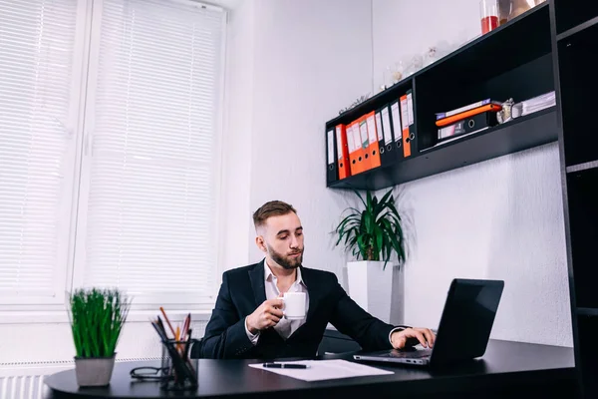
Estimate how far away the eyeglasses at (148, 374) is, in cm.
114.7
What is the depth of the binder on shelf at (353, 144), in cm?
291.6
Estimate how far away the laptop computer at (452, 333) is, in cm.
137.0
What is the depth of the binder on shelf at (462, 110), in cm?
219.0
